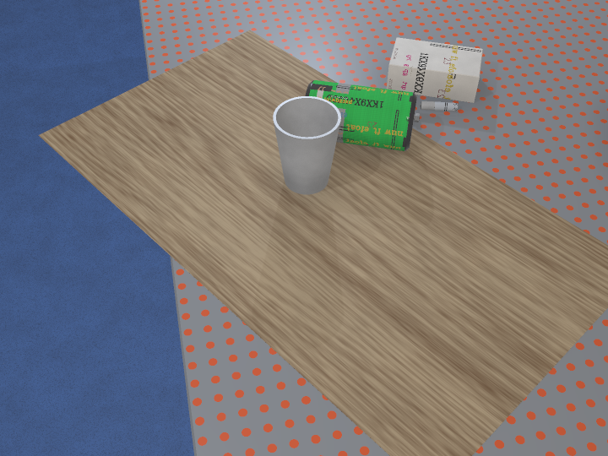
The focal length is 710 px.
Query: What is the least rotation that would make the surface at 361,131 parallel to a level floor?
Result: 83 deg
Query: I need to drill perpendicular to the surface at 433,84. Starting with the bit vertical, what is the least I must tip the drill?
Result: 90 deg
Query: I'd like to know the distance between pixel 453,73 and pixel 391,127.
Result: 14 cm
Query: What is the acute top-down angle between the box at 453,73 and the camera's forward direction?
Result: 77 deg
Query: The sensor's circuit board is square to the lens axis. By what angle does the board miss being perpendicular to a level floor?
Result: 47 deg
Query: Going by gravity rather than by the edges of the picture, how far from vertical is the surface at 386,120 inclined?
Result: 36 deg
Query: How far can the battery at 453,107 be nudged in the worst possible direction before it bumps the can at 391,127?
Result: 4 cm
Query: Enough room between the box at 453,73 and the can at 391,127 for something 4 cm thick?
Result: Yes
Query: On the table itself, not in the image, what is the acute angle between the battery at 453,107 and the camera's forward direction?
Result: 85 deg
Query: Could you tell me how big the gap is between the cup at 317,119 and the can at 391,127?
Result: 2 cm
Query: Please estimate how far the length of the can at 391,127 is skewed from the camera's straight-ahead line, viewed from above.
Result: 79 deg
